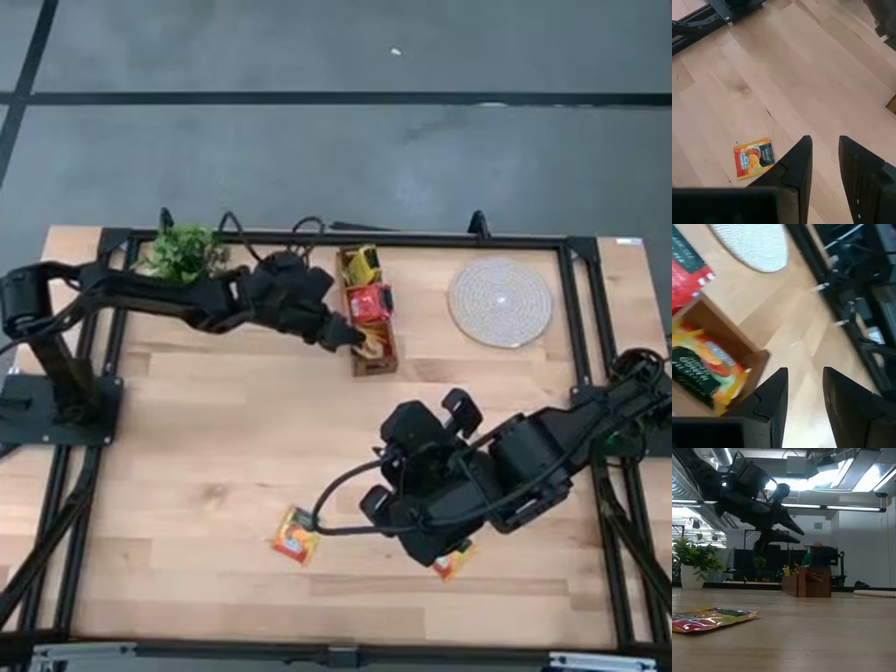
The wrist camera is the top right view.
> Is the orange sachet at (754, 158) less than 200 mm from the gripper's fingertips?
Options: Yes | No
No
